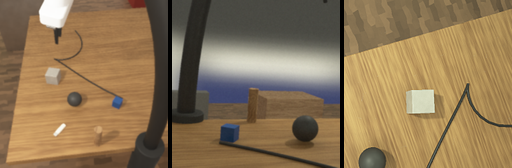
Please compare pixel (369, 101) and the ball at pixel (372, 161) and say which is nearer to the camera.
The ball at pixel (372, 161)
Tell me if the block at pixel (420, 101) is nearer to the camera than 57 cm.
Yes
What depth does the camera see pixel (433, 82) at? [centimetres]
About 52.3 cm
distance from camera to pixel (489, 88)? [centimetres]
About 57.8 cm
